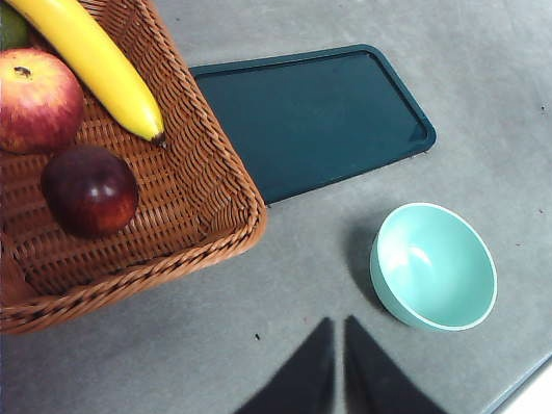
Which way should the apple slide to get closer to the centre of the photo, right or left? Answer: right
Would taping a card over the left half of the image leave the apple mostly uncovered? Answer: no
